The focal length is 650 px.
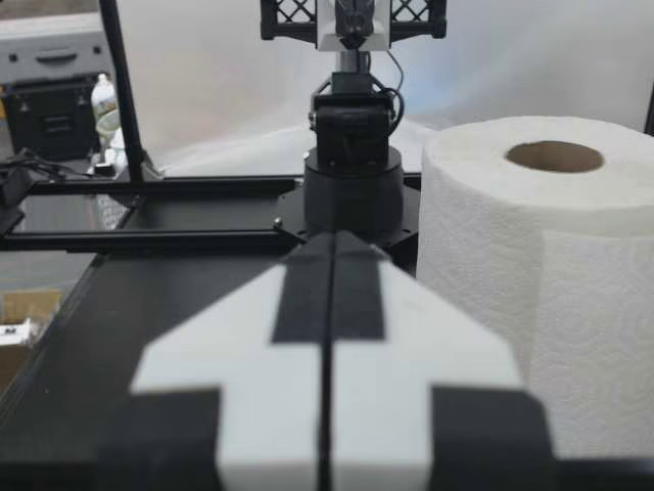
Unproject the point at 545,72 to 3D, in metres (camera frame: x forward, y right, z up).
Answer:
(1.021, 0.347, 0.287)

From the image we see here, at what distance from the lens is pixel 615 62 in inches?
39.43

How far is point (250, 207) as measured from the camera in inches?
36.81

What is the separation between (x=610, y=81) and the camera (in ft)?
3.336

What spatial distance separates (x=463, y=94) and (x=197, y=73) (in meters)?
0.426

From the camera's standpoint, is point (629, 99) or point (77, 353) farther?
point (629, 99)

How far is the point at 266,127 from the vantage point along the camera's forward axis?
1091 millimetres

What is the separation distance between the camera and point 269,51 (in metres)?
1.019

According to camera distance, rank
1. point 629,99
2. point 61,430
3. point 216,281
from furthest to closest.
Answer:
point 629,99 > point 216,281 > point 61,430

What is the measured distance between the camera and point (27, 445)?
521mm

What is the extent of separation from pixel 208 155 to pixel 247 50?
0.182m

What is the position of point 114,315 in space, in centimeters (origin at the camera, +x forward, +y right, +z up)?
(68.6, -22.0, -6.4)

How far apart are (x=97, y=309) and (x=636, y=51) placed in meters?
0.858

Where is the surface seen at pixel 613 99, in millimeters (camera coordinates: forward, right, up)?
(1030, 459, 246)

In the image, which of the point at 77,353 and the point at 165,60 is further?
the point at 165,60

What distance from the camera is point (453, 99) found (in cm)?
106.7

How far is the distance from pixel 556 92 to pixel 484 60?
12.6 centimetres

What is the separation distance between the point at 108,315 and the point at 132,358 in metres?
0.088

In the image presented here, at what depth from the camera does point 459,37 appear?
1012 mm

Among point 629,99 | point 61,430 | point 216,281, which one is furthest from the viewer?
point 629,99

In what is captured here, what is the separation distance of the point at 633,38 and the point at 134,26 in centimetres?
74.3

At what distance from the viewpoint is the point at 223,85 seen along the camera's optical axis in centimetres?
103.3

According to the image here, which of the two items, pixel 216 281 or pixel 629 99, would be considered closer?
pixel 216 281
